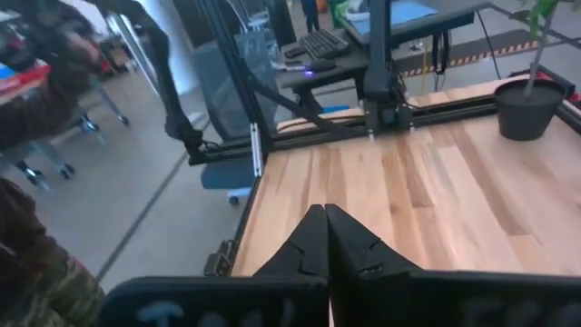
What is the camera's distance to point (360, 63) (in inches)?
44.05

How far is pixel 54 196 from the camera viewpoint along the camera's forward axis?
2998mm

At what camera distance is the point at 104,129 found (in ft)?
13.97

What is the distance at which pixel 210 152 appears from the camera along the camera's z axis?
97.7 centimetres

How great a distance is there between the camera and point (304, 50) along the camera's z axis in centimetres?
140.1

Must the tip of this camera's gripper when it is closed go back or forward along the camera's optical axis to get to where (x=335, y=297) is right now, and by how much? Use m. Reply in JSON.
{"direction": "back", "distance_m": 0.026}

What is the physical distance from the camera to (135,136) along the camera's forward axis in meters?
3.70

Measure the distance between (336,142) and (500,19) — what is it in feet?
12.76

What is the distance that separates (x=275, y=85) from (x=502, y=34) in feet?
10.59

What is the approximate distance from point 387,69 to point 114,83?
5875 mm

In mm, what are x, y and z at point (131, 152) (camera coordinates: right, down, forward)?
(-1838, -152, 3352)

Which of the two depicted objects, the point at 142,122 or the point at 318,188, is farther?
the point at 142,122

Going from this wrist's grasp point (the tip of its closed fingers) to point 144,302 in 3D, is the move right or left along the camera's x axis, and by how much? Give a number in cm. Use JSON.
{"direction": "left", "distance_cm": 2.9}

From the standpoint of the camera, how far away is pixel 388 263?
2.50 inches

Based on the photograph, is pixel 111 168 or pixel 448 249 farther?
pixel 111 168

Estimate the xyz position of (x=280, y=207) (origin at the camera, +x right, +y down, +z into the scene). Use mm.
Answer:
(-26, 99, 698)

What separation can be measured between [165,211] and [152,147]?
4.381 ft

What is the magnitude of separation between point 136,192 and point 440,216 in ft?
8.66

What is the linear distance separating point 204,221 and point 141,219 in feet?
2.00

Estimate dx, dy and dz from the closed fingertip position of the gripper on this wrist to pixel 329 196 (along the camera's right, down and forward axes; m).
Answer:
(0.074, 0.053, 0.571)

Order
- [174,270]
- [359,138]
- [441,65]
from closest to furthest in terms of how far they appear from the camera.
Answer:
[359,138]
[441,65]
[174,270]

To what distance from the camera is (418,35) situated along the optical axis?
108.8 centimetres

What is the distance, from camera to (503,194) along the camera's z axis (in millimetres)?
548

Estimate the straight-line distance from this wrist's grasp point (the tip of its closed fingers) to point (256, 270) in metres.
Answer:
0.51

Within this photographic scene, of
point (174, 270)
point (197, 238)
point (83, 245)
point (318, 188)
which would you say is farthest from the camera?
point (83, 245)

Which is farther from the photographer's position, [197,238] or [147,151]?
[147,151]

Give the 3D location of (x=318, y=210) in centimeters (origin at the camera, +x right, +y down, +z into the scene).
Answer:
(0.9, 1.5, 10.1)
